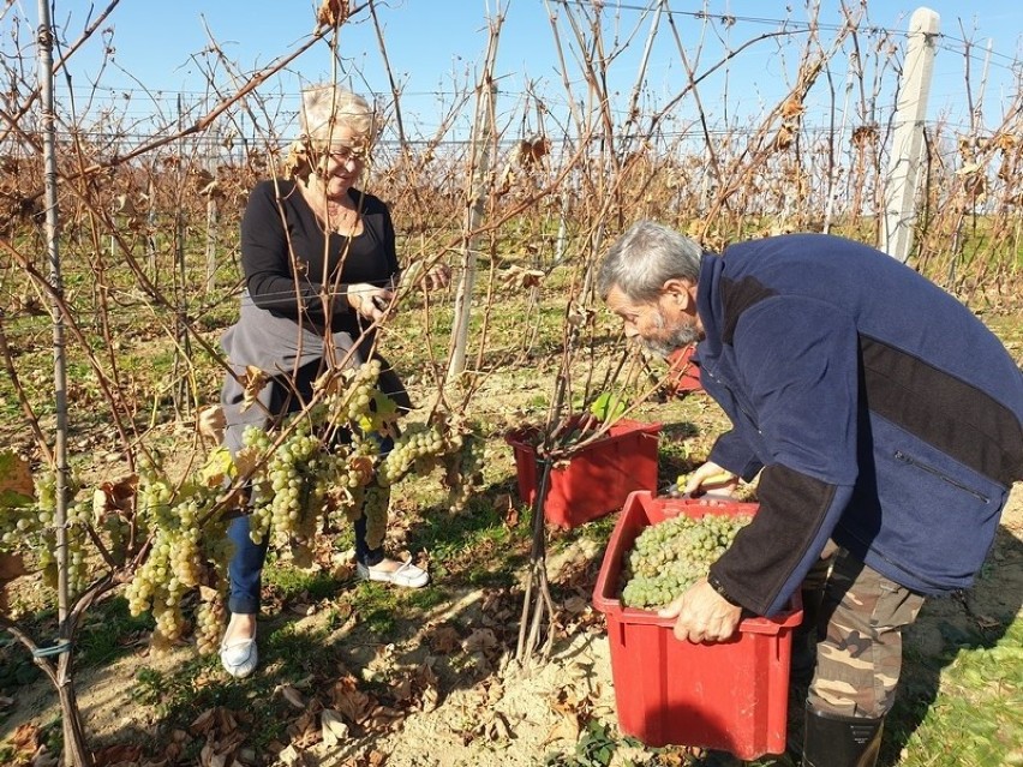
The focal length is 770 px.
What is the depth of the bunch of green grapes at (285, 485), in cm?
183.0
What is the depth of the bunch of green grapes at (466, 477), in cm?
219.7
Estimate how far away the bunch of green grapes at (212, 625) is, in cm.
193.1
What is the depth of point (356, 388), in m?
1.863
